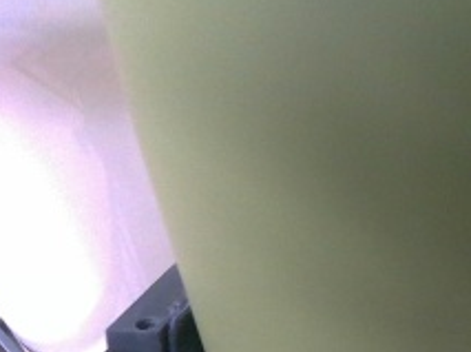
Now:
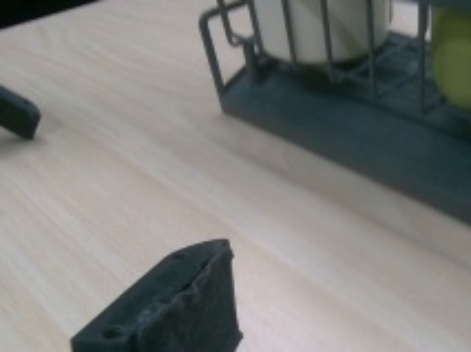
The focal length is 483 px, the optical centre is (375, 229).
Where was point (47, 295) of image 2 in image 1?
out of view
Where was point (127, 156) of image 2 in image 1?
out of view
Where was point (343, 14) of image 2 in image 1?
out of view
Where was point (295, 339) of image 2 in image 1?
out of view
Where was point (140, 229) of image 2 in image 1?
out of view
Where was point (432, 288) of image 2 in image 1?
out of view
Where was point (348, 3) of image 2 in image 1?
out of view
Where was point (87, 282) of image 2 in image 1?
out of view
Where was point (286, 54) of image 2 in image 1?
out of view
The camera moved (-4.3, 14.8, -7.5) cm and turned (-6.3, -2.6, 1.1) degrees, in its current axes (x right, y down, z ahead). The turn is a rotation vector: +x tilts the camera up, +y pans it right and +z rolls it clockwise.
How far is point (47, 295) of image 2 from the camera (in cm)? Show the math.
Same point in image 1: out of view, so can't triangulate
Depth ≈ 21.1 cm
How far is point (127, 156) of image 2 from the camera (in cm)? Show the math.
Same point in image 1: out of view, so can't triangulate
Depth ≈ 28.9 cm
